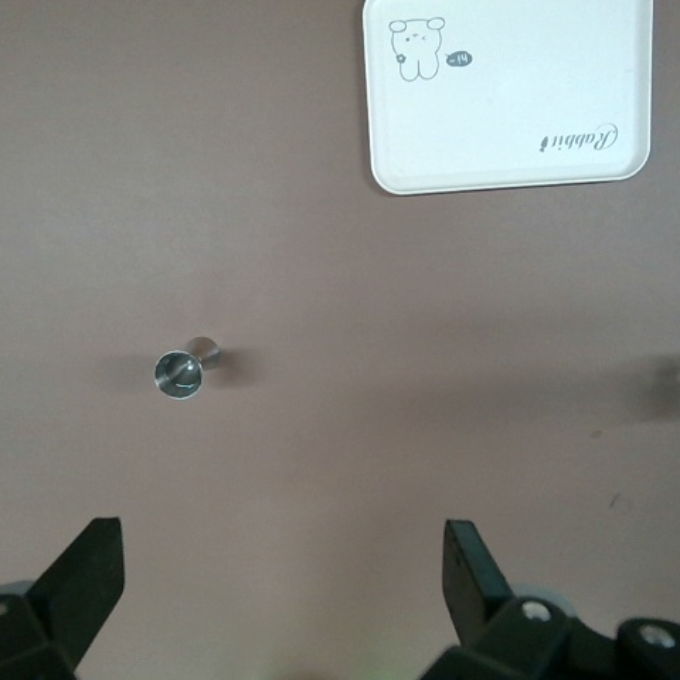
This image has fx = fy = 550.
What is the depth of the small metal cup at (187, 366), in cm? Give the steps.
Actual size ≈ 3.9 cm
Opposite edges: (173, 352), (201, 380)
Apparent size = √((201 − 173)² + (380 − 352)²) = 40 px
Distance from the camera = focal length × actual size / apparent size = 550 × 3.9 / 40 = 53.6 cm
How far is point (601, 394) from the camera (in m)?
0.651
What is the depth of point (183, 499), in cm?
66.8
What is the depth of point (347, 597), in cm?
68.9
